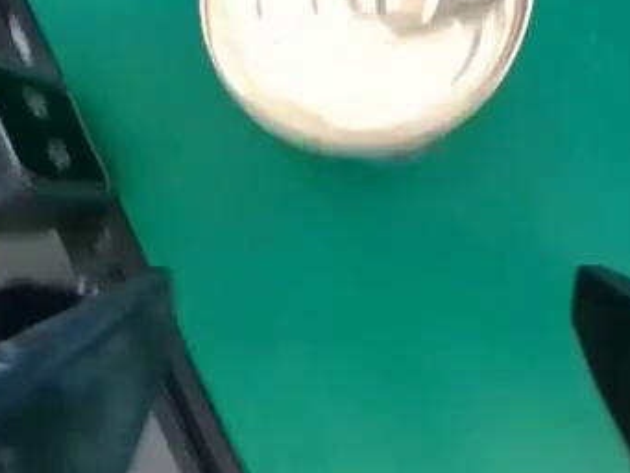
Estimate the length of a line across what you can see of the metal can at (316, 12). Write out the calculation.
Physical size ≈ 8.8 cm
Edge pixels: (198, 12), (531, 12)
Size in the image = 531 - 198 = 333 px
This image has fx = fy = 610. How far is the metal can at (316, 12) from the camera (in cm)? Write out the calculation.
Distance = focal length × physical size / size in the image = 610 × 8.8 / 333 = 16.1 cm
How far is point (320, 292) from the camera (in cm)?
20.2
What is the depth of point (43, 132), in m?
0.178
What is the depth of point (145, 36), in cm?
21.8
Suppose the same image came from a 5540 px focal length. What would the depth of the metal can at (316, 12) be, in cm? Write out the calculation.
Distance = focal length × physical size / size in the image = 5540 × 8.8 / 333 = 146.4 cm
